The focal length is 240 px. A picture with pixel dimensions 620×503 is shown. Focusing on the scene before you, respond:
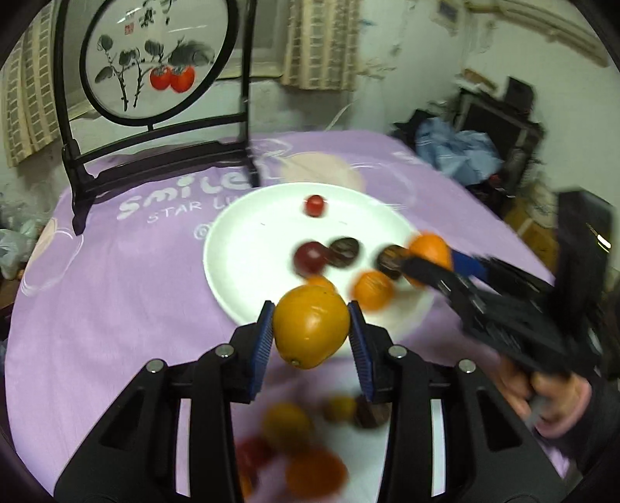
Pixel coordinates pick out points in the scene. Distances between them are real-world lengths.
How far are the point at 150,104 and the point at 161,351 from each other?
0.357m

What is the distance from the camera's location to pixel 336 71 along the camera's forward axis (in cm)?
76.9

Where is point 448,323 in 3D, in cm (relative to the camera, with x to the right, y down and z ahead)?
(15.9, 8.9, 23.0)

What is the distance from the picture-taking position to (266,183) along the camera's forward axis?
1.292 feet

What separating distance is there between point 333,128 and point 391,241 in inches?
38.37

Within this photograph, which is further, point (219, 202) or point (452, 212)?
point (452, 212)

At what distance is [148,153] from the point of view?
39.4 cm

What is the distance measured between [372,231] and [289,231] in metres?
0.113

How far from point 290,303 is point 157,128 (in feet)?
1.302

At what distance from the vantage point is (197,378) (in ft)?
0.192

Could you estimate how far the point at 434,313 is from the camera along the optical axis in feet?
0.784

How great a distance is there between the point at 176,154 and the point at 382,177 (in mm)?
390

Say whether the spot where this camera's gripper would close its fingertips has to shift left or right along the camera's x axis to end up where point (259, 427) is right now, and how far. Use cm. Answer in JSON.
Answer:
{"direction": "left", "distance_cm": 4.0}

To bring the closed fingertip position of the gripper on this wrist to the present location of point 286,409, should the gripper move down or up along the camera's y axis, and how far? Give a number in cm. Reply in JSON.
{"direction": "down", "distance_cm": 8.3}

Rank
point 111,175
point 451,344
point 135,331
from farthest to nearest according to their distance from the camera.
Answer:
point 111,175 → point 451,344 → point 135,331

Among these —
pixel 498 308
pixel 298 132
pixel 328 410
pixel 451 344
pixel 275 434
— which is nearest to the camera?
pixel 498 308

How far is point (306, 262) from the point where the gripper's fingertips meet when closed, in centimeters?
10.4

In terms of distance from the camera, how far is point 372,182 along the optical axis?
420 mm

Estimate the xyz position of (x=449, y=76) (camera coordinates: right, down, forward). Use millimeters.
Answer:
(933, -1136, 1082)

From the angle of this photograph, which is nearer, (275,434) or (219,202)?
(275,434)

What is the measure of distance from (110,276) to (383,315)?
32.0cm

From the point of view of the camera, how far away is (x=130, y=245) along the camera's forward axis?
0.830 feet

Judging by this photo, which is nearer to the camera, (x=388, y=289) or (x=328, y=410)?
(x=328, y=410)

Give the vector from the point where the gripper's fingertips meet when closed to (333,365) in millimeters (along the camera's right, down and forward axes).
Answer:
(21, 71, 60)

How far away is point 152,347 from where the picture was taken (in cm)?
17.4

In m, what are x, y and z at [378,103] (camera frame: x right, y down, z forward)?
(0.376, -0.784, 1.103)

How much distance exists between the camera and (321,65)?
2.298 ft
